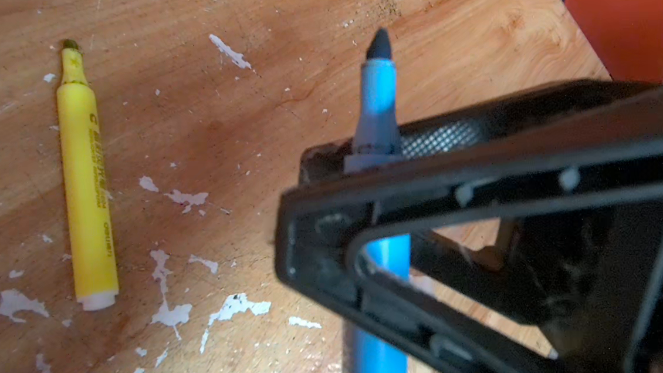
1. Viewing this photo the right way up, on which side of the yellow plastic felt-tip pen at [81, 145] does the blue pen at [375, 365] appear: right or left?
right
2. Seen from the camera, does reaching the blue pen at [375, 365] from its left put the hand between the yellow plastic felt-tip pen at [81, 145] and the blue pen at [375, 365]?
yes
3. Would the yellow plastic felt-tip pen at [81, 145] need a longer hook than the blue pen at [375, 365] to pull it in to the camera?
yes
